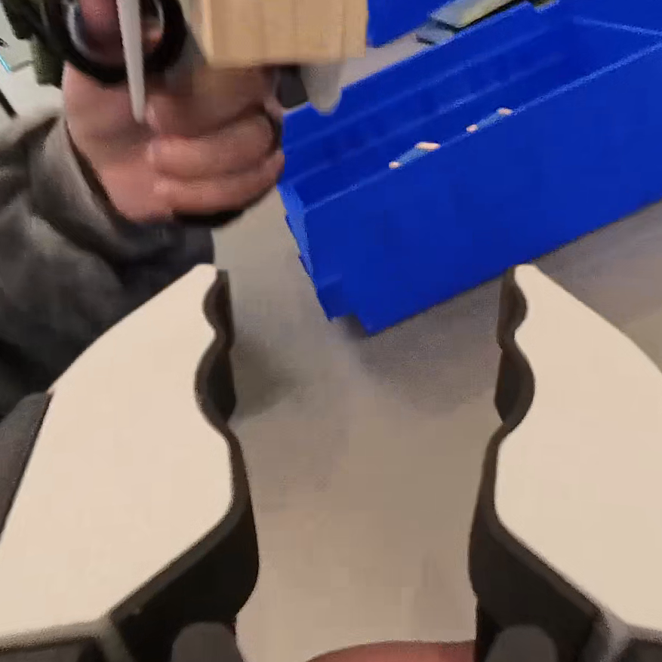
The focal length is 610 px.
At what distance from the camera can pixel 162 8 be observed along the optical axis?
0.205 m

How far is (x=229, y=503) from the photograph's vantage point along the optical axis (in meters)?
0.075

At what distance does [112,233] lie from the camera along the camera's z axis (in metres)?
0.314

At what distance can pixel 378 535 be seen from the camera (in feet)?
0.915

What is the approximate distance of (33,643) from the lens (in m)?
0.063

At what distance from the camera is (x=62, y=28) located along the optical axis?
0.661 ft

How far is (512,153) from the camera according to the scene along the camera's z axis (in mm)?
338

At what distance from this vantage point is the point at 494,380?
1.061 feet
